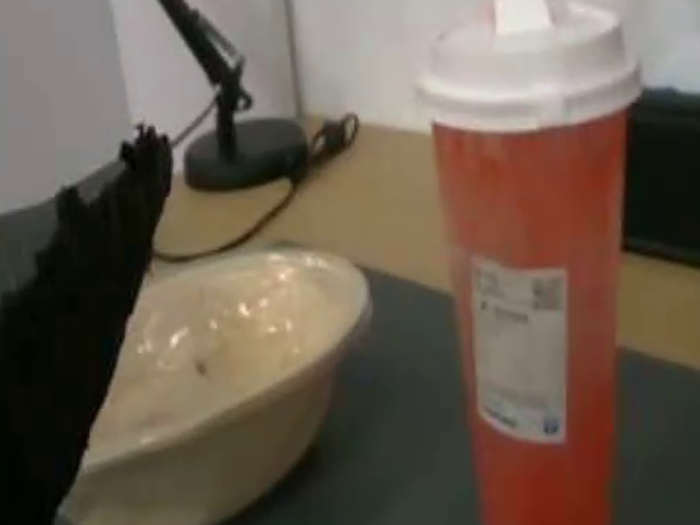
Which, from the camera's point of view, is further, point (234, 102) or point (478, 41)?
point (234, 102)

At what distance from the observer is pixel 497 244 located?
264mm

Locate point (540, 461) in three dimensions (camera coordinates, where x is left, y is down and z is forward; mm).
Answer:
(-78, 60, 291)

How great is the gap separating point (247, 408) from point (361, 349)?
17.7 centimetres

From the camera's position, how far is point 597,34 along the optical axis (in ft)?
0.798

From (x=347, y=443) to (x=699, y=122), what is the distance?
11.95 inches

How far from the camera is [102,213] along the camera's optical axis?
101 mm

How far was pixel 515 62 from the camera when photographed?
0.244 m

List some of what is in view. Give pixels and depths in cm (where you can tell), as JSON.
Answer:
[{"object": "cup", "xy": [533, 281], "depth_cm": 26.3}, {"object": "bowl", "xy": [211, 381]}]

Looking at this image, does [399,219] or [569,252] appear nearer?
[569,252]

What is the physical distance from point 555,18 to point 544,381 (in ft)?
0.357

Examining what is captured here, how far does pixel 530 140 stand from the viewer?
0.242 meters

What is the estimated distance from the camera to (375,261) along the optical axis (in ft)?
2.021

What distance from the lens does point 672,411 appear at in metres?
0.403

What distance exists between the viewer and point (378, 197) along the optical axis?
724 mm

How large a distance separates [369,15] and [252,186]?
238 millimetres

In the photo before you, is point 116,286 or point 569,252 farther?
point 569,252

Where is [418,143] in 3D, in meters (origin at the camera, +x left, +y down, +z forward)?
(-0.082, -0.107, 0.838)
